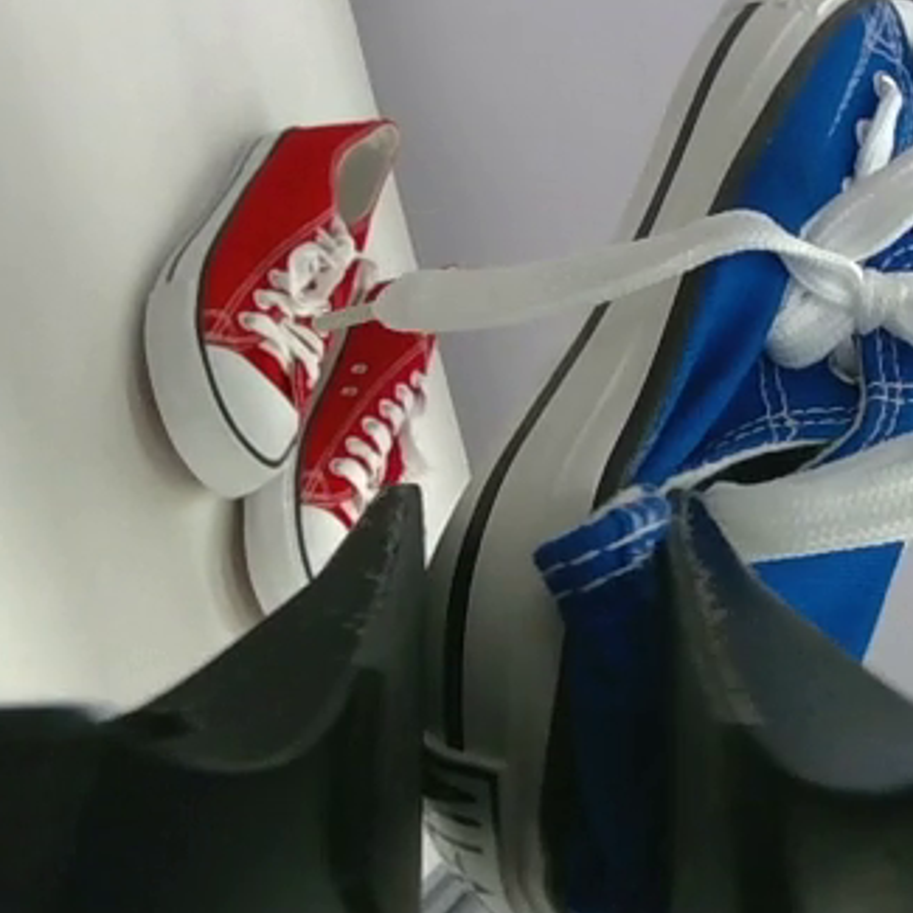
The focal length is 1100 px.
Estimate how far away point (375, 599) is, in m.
0.10
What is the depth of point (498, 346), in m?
0.83
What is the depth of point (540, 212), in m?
0.83
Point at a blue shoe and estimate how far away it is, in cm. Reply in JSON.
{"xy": [785, 324], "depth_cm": 16.6}
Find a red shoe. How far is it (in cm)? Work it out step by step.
Pixel: (234, 352)
Edges: (173, 258), (320, 314)
Size in pixels = √((320 − 173)² + (314 − 258)²) = 157 px
True size ≈ 7.4 cm
Depth = focal length × true size / size in pixels = 1100 × 7.4 / 157 = 51.8 cm
